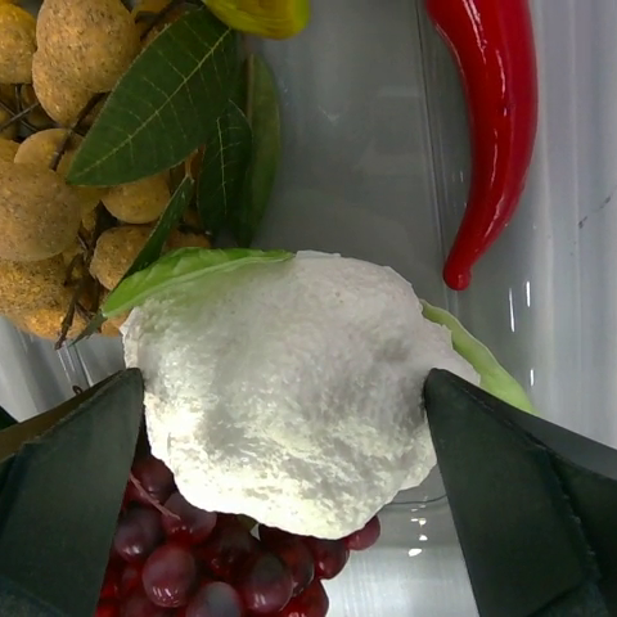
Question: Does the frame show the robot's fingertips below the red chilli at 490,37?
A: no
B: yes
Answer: B: yes

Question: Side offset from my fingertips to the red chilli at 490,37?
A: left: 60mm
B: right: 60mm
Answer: B: right: 60mm

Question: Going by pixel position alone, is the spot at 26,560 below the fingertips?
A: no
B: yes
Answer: B: yes

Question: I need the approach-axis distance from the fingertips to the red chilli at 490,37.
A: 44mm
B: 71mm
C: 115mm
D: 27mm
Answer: B: 71mm

